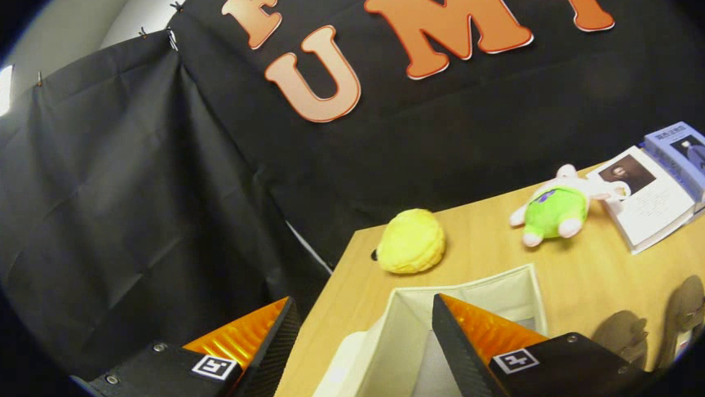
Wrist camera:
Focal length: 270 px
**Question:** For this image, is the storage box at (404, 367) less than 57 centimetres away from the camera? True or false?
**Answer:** True

